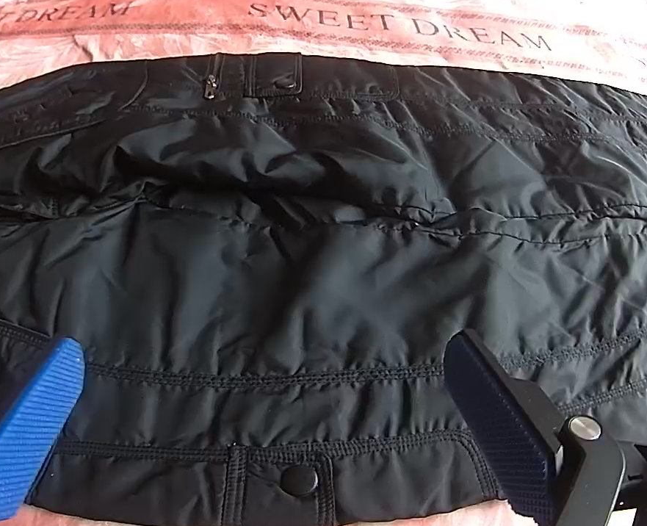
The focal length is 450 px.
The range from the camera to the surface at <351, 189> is 31.9cm.
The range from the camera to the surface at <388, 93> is 39.9cm.
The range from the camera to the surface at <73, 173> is 29.9cm.
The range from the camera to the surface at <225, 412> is 24.6cm.
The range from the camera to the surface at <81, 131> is 31.4cm.
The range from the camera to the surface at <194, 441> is 23.3cm.
